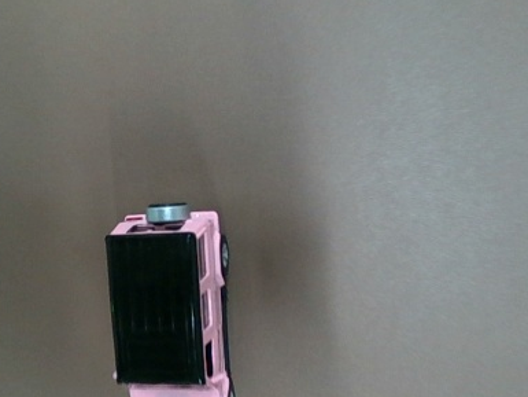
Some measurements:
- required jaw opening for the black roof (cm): 4.1
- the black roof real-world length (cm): 6.8
